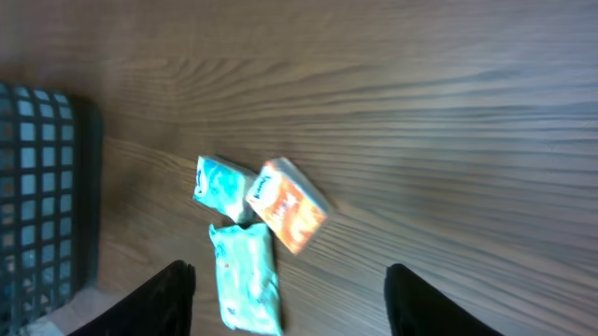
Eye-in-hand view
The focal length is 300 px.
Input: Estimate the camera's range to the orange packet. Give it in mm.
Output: About 275 millimetres.
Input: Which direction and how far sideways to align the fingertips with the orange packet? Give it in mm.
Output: Left by 13 millimetres.
